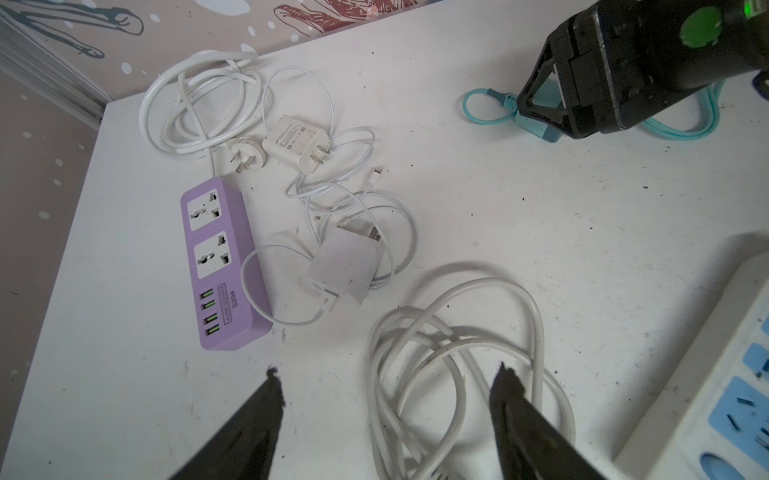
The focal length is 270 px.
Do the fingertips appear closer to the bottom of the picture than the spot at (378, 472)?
No.
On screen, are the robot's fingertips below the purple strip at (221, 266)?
Yes.
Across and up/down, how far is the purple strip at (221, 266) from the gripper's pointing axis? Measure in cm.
Left: 14.4 centimeters and down: 4.6 centimeters.
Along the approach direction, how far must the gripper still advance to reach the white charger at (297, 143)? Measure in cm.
23.0 centimeters.
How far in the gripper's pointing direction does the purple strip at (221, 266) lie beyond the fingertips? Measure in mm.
147 millimeters.
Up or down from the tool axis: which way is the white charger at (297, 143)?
Up.
